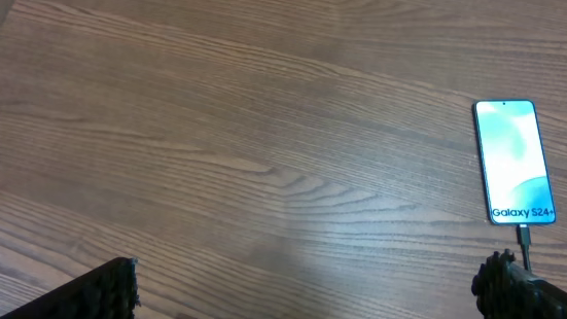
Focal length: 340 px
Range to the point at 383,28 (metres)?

Around 0.465 metres.

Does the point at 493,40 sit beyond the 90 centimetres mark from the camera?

No.

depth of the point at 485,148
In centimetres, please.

Around 40.4 centimetres.

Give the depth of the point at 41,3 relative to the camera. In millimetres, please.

Around 522 millimetres.

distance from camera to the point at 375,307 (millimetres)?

Around 375 millimetres.

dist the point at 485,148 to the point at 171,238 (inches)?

Around 15.9 inches.

